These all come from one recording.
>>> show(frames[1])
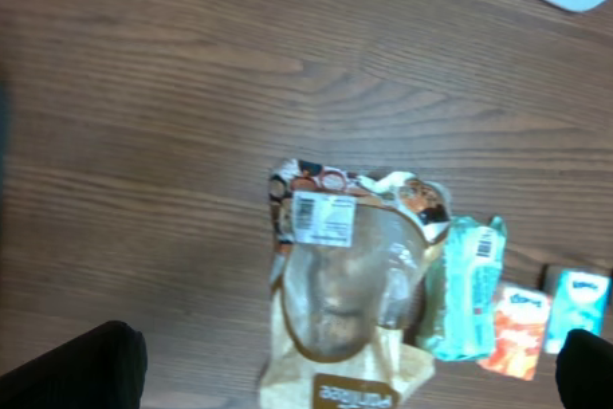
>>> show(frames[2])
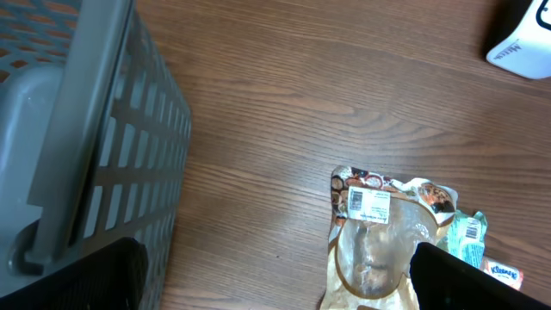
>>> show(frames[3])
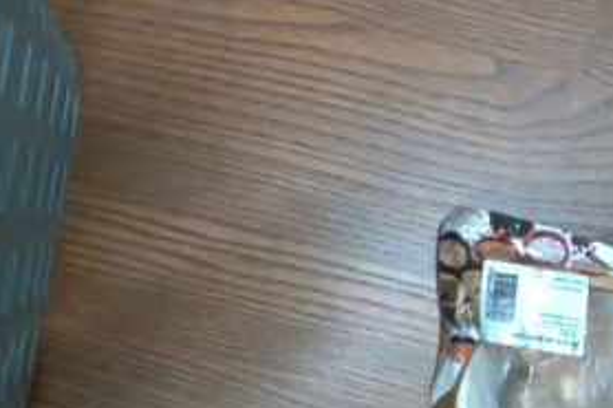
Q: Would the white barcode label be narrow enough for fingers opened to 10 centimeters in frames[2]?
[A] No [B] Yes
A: B
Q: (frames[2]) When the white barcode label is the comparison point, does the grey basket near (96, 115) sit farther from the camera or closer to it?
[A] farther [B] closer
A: B
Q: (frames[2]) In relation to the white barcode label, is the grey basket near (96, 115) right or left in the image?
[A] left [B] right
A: A
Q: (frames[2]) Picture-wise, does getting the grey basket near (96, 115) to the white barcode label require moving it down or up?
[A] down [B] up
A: A
